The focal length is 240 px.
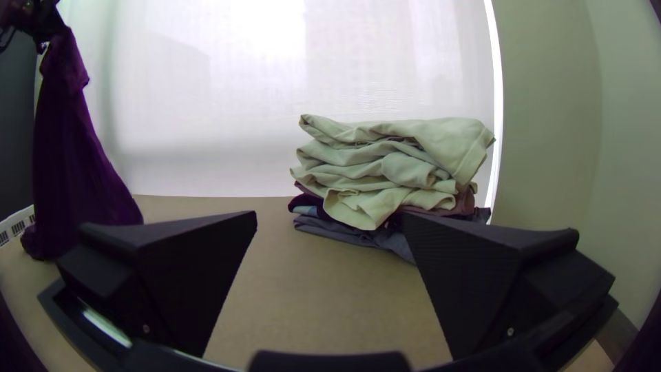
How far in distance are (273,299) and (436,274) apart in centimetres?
22.9

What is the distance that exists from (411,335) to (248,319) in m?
0.169

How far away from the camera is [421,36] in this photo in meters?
0.577

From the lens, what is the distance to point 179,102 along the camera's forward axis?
605 mm

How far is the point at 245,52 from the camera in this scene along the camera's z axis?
0.578 m

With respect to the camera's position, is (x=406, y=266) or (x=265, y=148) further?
(x=265, y=148)

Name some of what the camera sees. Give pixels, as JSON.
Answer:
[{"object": "shirt", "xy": [72, 158]}]

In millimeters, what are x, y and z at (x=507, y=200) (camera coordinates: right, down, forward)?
(606, 145, 638)

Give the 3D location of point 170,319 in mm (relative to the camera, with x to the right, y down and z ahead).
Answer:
(-46, 46, 44)

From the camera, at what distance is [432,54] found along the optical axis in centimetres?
59.0

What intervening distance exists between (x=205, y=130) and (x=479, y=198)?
92.5cm

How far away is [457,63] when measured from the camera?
59.6 centimetres

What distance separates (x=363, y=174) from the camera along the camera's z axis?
0.349m

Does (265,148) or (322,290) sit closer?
(322,290)

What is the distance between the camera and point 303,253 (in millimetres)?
333

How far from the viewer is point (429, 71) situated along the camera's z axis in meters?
0.602

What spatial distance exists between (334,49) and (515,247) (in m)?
0.628

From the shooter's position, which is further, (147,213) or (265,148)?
(265,148)
